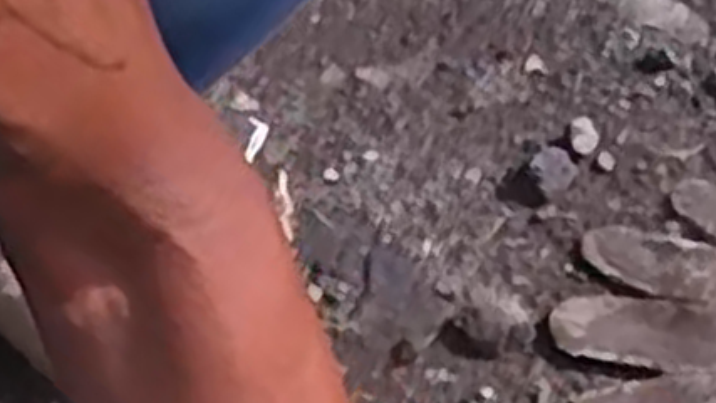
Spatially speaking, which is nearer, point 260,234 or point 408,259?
point 260,234

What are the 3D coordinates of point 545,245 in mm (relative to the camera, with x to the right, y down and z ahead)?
(98, 23, 645)

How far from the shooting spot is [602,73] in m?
0.713

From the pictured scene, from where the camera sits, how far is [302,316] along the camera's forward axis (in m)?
0.358

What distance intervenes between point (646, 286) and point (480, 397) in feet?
0.339

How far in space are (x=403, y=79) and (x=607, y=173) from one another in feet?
0.432

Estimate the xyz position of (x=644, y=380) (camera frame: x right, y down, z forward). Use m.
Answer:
(0.137, 0.086, 0.592)

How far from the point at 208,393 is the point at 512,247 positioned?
12.81 inches

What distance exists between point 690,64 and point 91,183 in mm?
477

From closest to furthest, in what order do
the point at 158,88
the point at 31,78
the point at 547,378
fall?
the point at 31,78 < the point at 158,88 < the point at 547,378

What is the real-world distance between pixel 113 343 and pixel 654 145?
0.413 m

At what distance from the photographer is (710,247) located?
627mm

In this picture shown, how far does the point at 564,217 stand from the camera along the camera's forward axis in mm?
653

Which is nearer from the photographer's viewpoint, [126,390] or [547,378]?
[126,390]

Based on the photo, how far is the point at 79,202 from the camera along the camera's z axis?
32.1 centimetres

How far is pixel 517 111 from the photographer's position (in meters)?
0.697

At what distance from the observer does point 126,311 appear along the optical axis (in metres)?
0.347

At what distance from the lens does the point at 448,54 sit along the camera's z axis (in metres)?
0.725

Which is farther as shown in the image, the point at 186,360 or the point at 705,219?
the point at 705,219

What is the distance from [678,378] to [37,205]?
36.9 centimetres

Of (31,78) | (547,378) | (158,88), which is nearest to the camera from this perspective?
(31,78)

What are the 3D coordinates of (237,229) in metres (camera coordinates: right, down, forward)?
(-0.033, 0.008, 0.346)

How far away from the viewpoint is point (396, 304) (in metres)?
0.629
